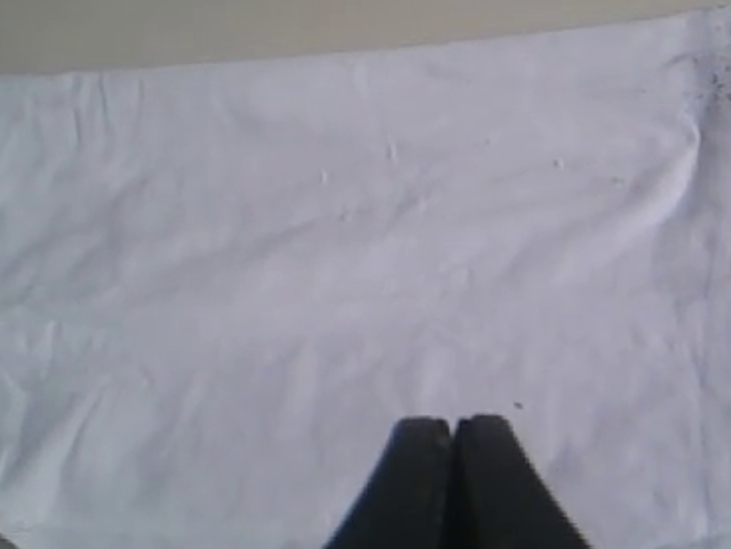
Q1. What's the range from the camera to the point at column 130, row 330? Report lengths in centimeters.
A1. Around 44.6 centimeters.

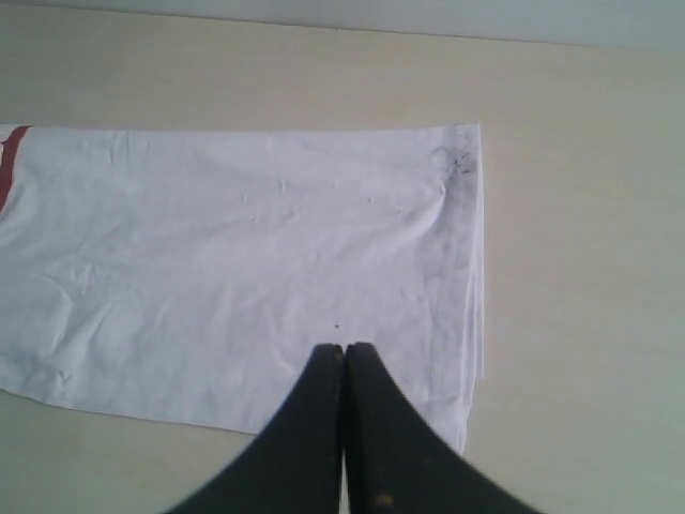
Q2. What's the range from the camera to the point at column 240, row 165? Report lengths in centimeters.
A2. Around 47.4 centimeters.

